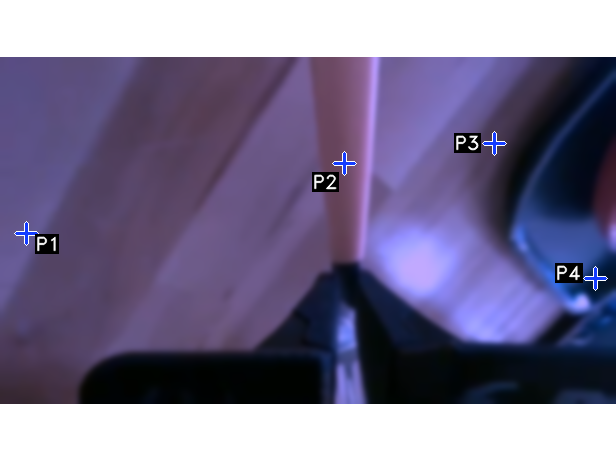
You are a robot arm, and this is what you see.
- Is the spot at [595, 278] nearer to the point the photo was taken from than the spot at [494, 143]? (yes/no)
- no
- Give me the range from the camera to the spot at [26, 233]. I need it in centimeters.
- approx. 11.3 centimeters
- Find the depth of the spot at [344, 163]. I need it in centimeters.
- approx. 7.7 centimeters
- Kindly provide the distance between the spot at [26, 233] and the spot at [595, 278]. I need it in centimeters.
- approx. 53.3 centimeters
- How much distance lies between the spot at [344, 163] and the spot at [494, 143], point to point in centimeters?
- approx. 16.3 centimeters
